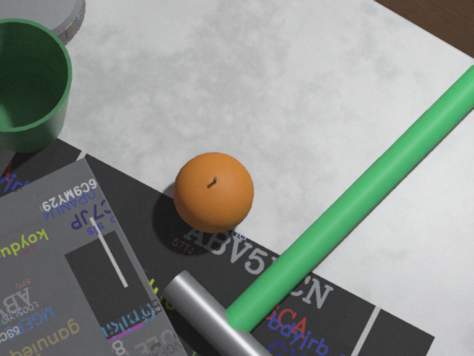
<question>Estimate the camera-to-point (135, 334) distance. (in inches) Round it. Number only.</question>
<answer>35</answer>
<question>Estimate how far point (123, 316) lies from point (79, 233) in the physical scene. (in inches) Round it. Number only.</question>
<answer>3</answer>
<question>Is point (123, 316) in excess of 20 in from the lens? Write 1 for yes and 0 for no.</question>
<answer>1</answer>
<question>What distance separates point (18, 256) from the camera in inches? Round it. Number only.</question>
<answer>36</answer>
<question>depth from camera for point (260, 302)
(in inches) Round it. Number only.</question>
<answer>36</answer>
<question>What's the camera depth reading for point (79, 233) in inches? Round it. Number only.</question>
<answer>36</answer>
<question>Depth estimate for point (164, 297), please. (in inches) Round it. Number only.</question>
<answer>36</answer>
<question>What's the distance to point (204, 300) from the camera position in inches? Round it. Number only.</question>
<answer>36</answer>
